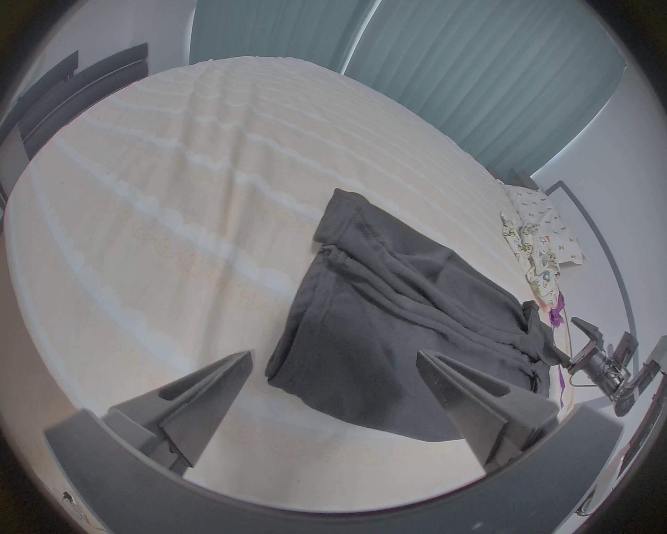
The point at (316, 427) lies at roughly 8.9 centimetres from the camera.
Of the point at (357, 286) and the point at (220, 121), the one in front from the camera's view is the point at (357, 286).
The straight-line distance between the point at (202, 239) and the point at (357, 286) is 12.3 centimetres.
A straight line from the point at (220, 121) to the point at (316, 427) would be 34.2 centimetres long.
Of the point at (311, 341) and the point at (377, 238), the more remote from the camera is the point at (377, 238).
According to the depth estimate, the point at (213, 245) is 11.6 centimetres from the camera.
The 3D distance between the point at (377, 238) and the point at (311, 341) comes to 10.4 centimetres.
